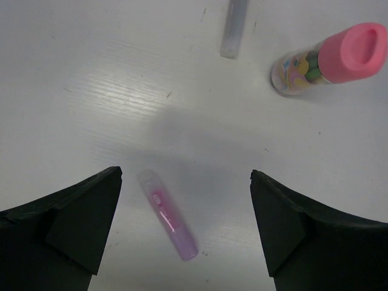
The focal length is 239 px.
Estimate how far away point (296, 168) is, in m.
0.318
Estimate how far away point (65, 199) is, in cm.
9.2
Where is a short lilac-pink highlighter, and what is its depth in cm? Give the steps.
Pixel: (168, 213)
Opposite edges: (144, 171), (193, 257)
Span in the image = √((193 − 144)² + (257 − 171)²) = 99 px
Physical span ≈ 12.6 cm
Distance from the camera = focal length × physical span ÷ span in the image = 239 × 12.6 ÷ 99 = 30.4 cm
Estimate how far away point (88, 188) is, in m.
0.105
